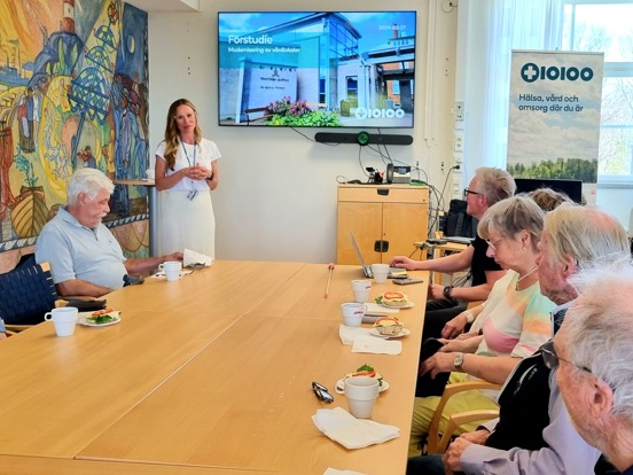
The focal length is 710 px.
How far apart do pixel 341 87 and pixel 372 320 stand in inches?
182

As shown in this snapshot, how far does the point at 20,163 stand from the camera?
197 inches

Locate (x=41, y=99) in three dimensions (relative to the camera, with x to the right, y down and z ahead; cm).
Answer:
(-203, -102, 525)

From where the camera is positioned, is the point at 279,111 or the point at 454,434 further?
the point at 279,111

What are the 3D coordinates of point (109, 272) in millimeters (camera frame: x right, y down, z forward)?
(-1143, 193, 3920)

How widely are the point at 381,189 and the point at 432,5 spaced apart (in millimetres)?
1925

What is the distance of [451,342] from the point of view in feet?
10.1

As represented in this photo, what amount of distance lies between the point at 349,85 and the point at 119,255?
12.2ft

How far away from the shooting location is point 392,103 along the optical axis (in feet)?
23.4

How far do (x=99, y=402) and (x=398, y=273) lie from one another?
2.28 meters

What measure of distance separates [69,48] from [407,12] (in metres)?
3.25

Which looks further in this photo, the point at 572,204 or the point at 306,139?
the point at 306,139

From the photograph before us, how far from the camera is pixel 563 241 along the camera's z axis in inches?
81.4

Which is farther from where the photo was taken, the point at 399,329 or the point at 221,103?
the point at 221,103

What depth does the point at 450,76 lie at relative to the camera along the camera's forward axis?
7.12m

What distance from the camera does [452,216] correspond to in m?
6.05

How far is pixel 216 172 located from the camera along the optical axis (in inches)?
218

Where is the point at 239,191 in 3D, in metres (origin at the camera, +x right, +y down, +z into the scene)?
(-0.82, -0.49, 7.55)

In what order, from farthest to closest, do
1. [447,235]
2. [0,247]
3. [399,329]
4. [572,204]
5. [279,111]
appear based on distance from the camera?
[279,111], [447,235], [0,247], [399,329], [572,204]

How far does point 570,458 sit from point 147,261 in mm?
3042

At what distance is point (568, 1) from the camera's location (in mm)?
6899

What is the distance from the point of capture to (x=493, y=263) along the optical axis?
375 cm

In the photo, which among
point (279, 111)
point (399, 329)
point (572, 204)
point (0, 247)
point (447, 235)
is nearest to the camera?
point (572, 204)
